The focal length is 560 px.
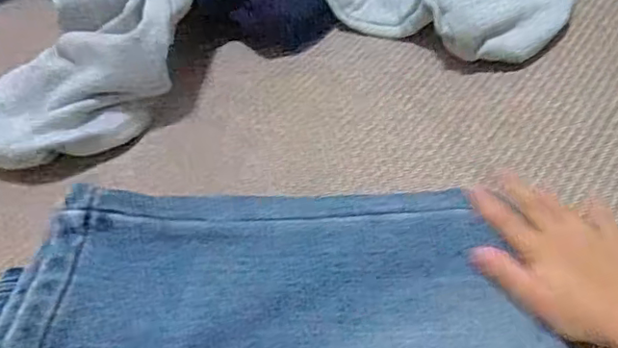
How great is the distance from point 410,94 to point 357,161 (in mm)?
94

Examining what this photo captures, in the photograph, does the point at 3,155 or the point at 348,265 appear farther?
the point at 3,155

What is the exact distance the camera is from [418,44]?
583mm

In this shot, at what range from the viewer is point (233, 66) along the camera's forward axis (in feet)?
2.088

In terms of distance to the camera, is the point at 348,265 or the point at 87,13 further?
the point at 87,13

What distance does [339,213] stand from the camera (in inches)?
15.89

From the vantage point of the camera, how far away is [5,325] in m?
0.390

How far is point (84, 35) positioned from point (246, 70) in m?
0.157

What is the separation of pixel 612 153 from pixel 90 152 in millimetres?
480

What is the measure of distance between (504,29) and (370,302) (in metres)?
0.315

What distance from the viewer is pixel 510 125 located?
487 mm

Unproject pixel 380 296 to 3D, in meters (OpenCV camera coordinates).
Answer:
(0.049, 0.081, 0.369)

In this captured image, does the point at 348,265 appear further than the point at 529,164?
No

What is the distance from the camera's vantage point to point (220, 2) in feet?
2.110

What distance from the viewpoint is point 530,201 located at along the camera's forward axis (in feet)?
1.221

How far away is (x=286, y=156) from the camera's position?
1.741 ft

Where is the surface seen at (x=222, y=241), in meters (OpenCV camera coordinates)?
(-0.058, 0.048, 0.412)

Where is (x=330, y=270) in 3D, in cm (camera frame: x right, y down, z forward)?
(1.7, 6.6, 38.4)

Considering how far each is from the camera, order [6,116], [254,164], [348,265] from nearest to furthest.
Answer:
1. [348,265]
2. [254,164]
3. [6,116]

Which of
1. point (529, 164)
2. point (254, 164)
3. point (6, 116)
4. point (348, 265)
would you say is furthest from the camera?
point (6, 116)

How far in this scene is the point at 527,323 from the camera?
1.075 ft

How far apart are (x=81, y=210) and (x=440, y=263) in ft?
0.832

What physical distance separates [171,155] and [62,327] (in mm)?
203
